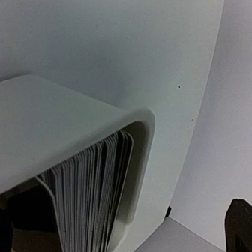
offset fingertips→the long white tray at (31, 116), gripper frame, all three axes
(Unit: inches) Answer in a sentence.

The move that takes the tool tip to the long white tray at (31, 116), in its own frame, is 1.1 in to the left, 1.8 in up and 0.4 in forward.

